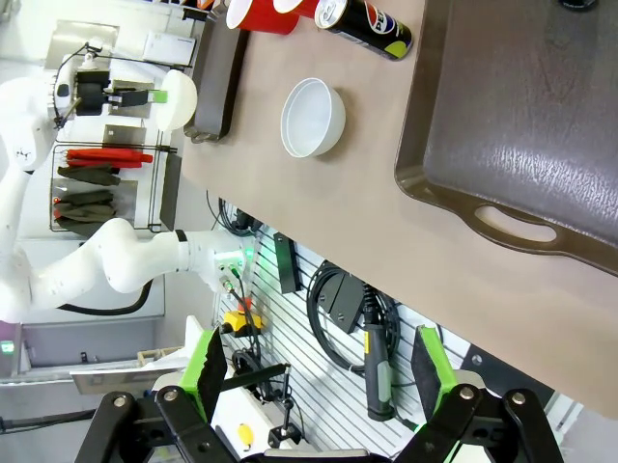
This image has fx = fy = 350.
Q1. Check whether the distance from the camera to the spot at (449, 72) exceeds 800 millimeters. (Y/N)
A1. N

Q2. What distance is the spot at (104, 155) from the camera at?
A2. 3128 millimeters

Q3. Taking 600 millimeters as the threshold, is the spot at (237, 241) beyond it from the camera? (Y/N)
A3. Y

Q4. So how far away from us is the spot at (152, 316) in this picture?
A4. 4410 millimeters

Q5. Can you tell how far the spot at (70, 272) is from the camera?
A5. 686 millimeters

